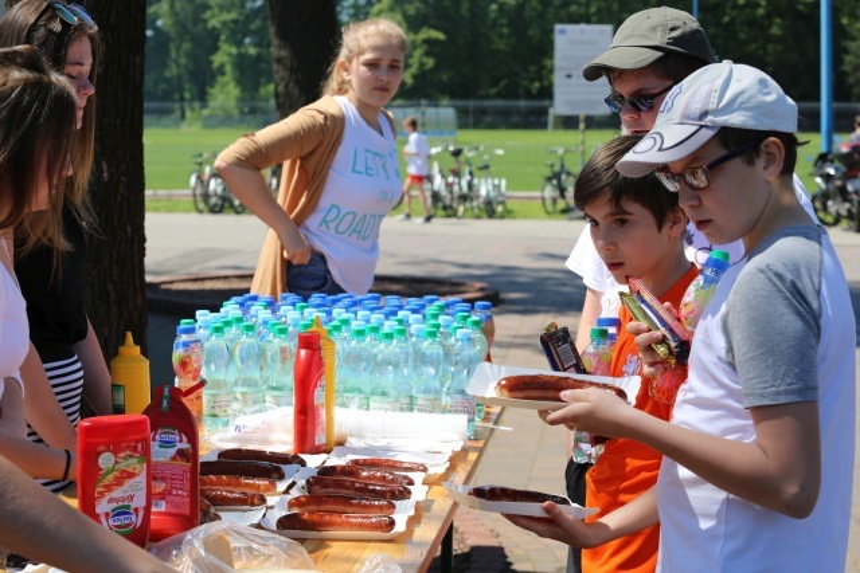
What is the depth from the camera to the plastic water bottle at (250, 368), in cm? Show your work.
Edge pixels: (250, 321), (248, 414)
Physical span across the line of sight ≈ 32.6 cm
Span in the image = sqrt((250 - 248)^2 + (414 - 321)^2) = 93 px
Focal length ≈ 1180 px
Distance = focal length * physical span / span in the image = 1180 * 32.6 / 93 = 413.6 cm
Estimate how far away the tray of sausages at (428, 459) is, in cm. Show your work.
Edge pixels: (325, 461), (449, 466)
Physical span across the line of sight ≈ 37.7 cm
Span in the image = sqrt((449 - 325)^2 + (466 - 461)^2) = 124 px
Distance = focal length * physical span / span in the image = 1180 * 37.7 / 124 = 358.8 cm
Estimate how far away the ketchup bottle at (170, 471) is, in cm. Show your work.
Edge pixels: (173, 385), (168, 537)
Physical span across the line of sight ≈ 35.5 cm
Span in the image = sqrt((173 - 168)^2 + (537 - 385)^2) = 152 px
Distance = focal length * physical span / span in the image = 1180 * 35.5 / 152 = 275.6 cm
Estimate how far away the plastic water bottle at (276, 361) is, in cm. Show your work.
Edge pixels: (280, 324), (277, 407)
Physical span across the line of sight ≈ 29.0 cm
Span in the image = sqrt((280 - 277)^2 + (407 - 324)^2) = 83 px
Distance = focal length * physical span / span in the image = 1180 * 29.0 / 83 = 412.3 cm
